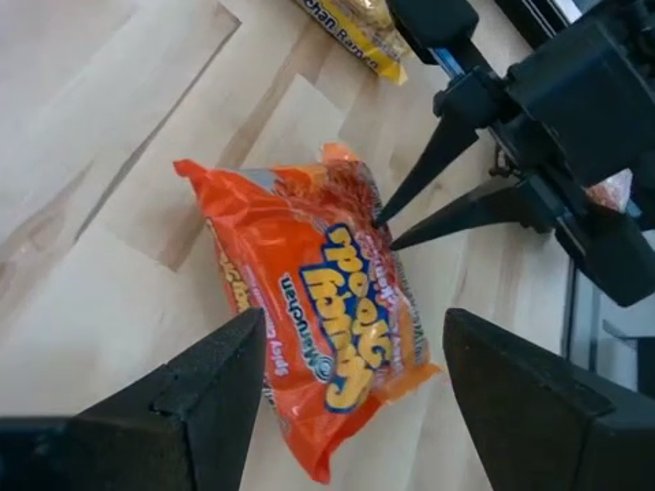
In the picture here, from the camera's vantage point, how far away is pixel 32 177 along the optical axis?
18.0 centimetres

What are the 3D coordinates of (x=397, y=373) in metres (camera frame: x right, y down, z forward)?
(0.036, 0.065, 0.225)

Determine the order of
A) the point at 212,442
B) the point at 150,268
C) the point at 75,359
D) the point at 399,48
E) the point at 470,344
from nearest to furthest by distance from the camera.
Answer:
the point at 212,442 < the point at 470,344 < the point at 75,359 < the point at 150,268 < the point at 399,48

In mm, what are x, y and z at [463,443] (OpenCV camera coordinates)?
(90, 132, 292)

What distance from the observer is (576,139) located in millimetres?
159

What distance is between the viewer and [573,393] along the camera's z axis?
65mm

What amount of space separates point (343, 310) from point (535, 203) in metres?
0.103

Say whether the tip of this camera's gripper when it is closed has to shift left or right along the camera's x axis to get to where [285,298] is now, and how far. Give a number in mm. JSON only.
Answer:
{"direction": "left", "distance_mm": 26}

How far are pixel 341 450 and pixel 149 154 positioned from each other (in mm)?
183

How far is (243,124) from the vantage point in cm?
24.9

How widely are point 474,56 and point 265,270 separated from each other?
0.465ft

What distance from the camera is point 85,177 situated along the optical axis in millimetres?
193

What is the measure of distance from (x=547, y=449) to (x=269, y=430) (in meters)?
0.173

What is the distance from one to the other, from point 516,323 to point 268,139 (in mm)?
246

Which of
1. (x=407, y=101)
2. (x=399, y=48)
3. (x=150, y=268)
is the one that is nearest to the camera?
(x=150, y=268)

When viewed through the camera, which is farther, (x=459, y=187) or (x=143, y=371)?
(x=459, y=187)

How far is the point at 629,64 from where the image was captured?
5.75 inches

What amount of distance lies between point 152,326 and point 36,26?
145 millimetres

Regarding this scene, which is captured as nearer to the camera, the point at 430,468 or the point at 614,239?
the point at 614,239

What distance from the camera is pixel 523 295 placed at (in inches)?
14.74

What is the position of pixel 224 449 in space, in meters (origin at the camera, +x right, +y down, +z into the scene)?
(-0.018, 0.035, 0.074)

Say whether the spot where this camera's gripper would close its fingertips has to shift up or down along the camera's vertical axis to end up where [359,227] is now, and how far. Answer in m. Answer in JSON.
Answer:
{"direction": "up", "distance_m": 0.030}

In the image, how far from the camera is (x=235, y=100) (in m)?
0.249

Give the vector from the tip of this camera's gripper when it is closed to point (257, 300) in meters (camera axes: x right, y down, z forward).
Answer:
(-0.037, 0.004, 0.079)

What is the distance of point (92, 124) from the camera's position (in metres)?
0.200

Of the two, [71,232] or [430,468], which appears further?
[430,468]

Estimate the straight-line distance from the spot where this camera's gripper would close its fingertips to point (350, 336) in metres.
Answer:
0.101
